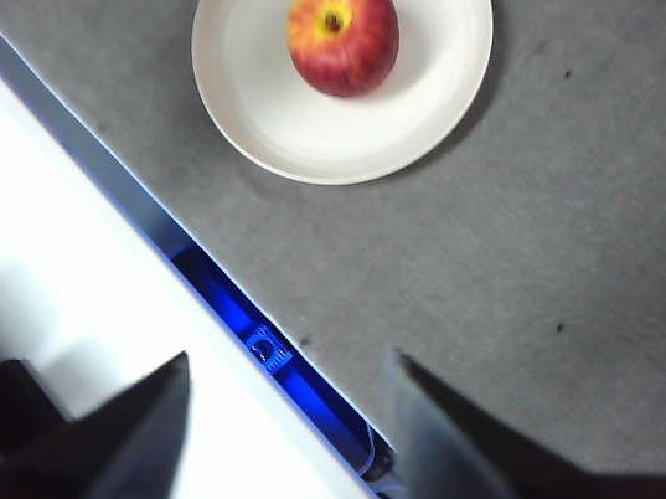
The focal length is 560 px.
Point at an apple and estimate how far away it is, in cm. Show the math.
Pixel: (342, 26)
Edges: (287, 32), (398, 32)
Apparent size = 398 - 287 = 111 px
Physical size ~ 6.8 cm
Distance from the camera = focal length * physical size / apparent size = 560 * 6.8 / 111 = 34.3 cm
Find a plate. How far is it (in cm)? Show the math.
Pixel: (311, 137)
Edges: (194, 70), (485, 70)
Apparent size = 485 - 194 = 291 px
Physical size ~ 19.6 cm
Distance from the camera = focal length * physical size / apparent size = 560 * 19.6 / 291 = 37.7 cm
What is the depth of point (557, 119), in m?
0.37
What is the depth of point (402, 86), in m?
0.38
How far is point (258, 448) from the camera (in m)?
0.37
